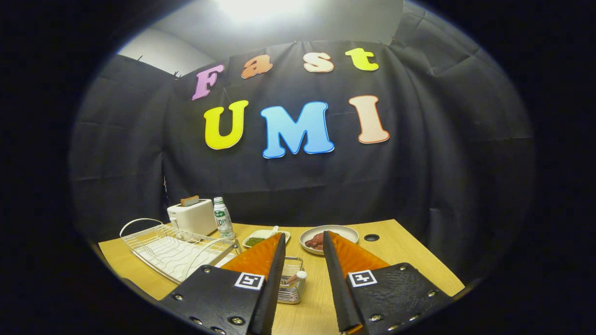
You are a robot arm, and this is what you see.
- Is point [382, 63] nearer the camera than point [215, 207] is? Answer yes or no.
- No
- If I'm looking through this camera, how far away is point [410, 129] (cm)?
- Around 64.8 centimetres
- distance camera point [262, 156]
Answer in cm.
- Around 78.1 centimetres
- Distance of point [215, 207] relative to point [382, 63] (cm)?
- Around 125.0 centimetres
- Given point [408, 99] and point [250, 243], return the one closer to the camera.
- Point [250, 243]
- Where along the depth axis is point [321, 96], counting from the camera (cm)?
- Around 75.6 centimetres
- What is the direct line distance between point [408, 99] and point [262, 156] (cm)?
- Around 85.4 centimetres
